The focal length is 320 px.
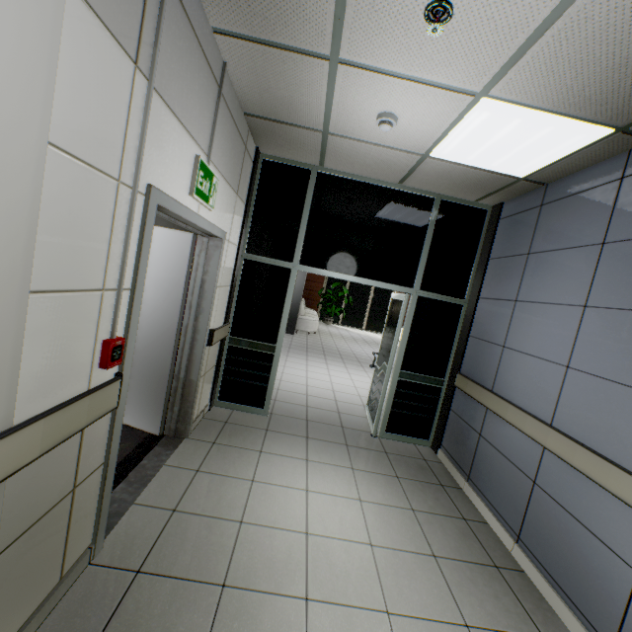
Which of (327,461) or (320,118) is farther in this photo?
(327,461)

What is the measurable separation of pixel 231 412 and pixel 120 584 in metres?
2.38

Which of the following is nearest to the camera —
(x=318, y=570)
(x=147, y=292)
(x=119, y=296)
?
(x=119, y=296)

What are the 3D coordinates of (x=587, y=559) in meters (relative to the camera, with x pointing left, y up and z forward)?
(-1.75, -1.58, 2.04)

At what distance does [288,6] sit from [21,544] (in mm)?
2858

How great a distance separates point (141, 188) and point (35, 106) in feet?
2.22

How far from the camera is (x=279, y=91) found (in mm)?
2527

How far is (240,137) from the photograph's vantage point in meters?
3.08

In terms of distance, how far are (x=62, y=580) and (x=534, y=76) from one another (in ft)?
12.4

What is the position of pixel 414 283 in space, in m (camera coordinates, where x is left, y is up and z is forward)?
(-1.29, 0.42, 4.13)

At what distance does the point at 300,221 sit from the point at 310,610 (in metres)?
3.64

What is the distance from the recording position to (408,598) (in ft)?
6.65

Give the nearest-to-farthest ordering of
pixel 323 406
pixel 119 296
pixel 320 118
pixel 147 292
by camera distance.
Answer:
pixel 119 296
pixel 320 118
pixel 147 292
pixel 323 406

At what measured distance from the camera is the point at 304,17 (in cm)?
177

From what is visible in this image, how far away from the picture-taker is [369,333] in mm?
16547

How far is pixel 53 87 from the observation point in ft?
3.23

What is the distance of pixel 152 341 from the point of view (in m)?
3.20

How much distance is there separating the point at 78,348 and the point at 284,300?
282cm

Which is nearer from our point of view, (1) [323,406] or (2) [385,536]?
(2) [385,536]

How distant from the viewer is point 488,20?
1564mm

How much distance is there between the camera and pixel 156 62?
1483mm

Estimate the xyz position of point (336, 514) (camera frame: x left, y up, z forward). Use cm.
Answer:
(-17, -167, 265)

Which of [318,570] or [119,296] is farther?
[318,570]
